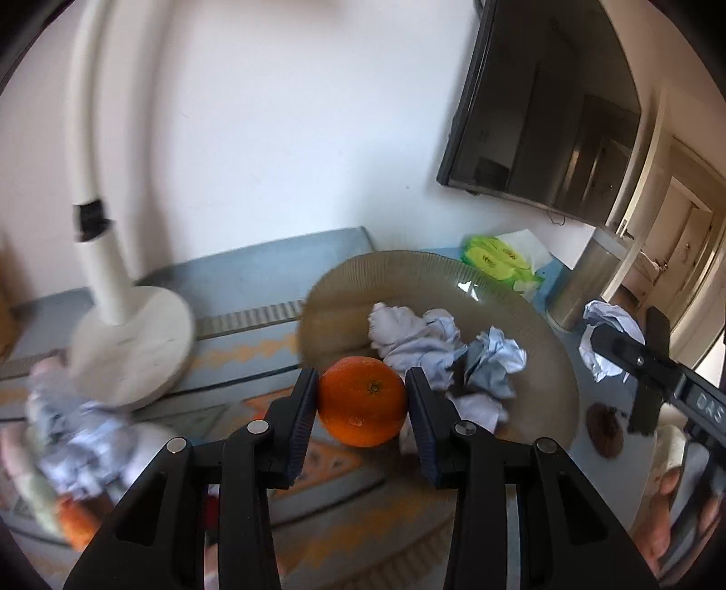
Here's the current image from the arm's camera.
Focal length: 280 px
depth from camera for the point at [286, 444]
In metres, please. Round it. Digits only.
0.07
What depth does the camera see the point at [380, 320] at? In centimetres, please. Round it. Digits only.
26
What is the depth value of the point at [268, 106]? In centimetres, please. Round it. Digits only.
23
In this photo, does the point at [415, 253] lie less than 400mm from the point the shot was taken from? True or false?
True
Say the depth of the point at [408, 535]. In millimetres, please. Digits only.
152
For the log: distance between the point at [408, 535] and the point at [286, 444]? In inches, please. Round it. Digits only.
7
